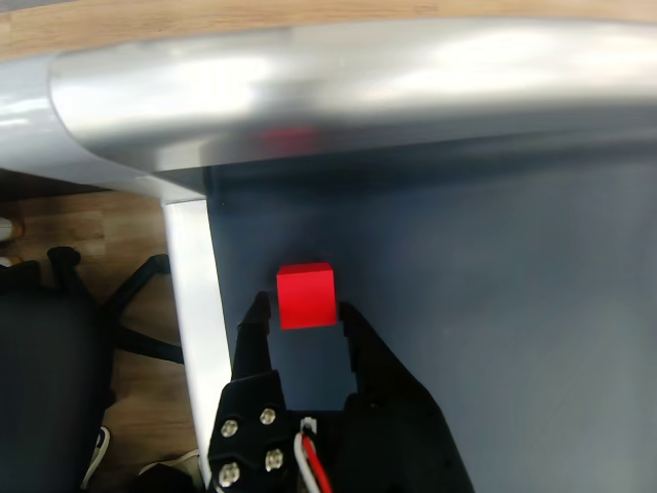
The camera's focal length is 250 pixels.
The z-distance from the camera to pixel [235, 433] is 7.7 centimeters.
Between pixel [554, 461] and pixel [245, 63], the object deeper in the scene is pixel [554, 461].
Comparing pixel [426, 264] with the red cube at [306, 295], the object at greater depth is pixel [426, 264].
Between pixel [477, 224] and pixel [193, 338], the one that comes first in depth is pixel [193, 338].
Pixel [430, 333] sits 18.8 centimeters from the camera.
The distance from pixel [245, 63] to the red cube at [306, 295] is 11.4 centimeters.
